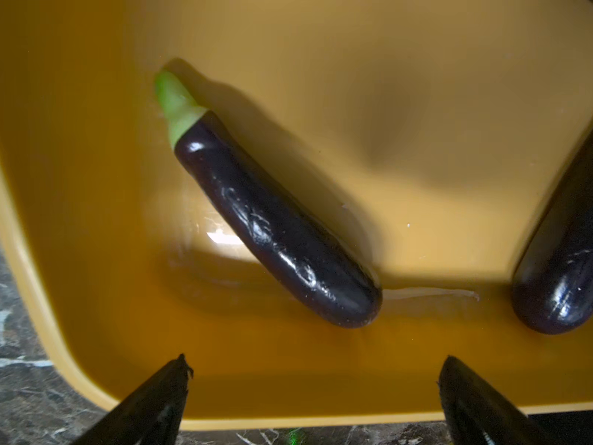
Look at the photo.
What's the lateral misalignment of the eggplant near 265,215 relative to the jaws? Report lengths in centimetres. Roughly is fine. left: 2 cm
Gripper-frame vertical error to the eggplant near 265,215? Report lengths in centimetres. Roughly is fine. up: 4 cm
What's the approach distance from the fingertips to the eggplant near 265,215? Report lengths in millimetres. 49 mm
